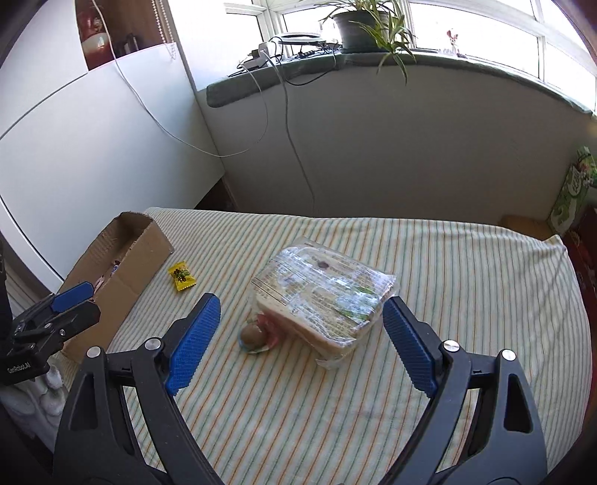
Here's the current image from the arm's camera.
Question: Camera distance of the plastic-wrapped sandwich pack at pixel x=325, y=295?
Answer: 18.5 centimetres

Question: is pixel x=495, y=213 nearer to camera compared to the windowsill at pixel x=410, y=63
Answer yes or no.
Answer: No

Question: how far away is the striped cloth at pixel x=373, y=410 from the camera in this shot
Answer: 13.6 centimetres

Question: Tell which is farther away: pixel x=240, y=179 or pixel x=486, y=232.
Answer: Pixel x=240, y=179

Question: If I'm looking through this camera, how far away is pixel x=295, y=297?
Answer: 18.7 centimetres

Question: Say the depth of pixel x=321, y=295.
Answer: 18.5 centimetres

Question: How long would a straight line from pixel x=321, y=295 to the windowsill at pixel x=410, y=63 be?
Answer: 51.5 centimetres

